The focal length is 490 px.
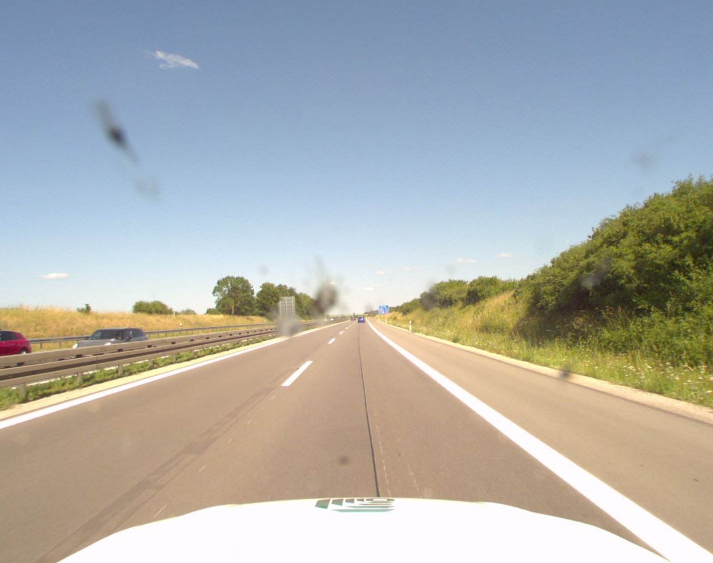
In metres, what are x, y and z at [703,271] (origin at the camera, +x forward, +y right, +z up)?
(13.85, 9.70, 0.23)

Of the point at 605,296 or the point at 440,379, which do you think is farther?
the point at 605,296

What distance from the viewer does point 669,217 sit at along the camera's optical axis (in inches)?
609

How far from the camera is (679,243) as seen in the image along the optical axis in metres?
15.2

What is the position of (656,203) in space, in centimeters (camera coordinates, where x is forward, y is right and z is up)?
(1846, 1108, 281)

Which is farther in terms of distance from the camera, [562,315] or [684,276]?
[562,315]

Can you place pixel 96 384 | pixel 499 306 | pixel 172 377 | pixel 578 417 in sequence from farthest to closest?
pixel 499 306 > pixel 172 377 > pixel 96 384 > pixel 578 417

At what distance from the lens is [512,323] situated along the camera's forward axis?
26.7 meters

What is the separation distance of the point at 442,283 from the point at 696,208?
57243mm

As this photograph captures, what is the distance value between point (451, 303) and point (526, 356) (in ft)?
144

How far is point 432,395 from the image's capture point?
924 cm

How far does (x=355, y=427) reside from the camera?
21.7 ft

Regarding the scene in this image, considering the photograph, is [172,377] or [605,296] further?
[605,296]

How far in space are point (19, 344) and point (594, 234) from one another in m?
24.4

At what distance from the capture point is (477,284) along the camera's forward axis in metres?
46.4

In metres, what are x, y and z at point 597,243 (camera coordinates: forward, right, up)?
(19.07, 9.27, 1.38)

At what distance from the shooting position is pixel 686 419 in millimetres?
6972

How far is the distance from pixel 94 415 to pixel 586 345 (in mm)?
15658

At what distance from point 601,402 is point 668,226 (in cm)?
978

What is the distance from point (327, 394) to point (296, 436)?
333 cm

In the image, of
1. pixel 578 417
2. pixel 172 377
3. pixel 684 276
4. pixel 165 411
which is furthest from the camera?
pixel 684 276

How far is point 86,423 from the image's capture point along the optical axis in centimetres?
706

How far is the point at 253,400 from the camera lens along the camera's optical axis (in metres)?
8.89
